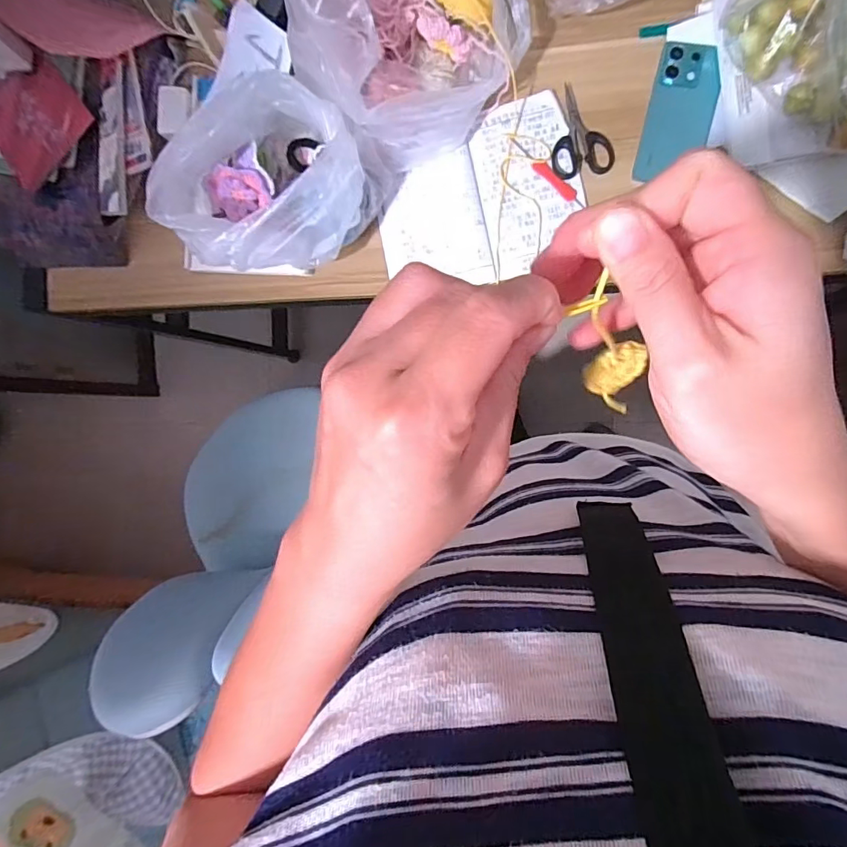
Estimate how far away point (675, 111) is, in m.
0.569
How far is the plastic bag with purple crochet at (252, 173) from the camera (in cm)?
57.8
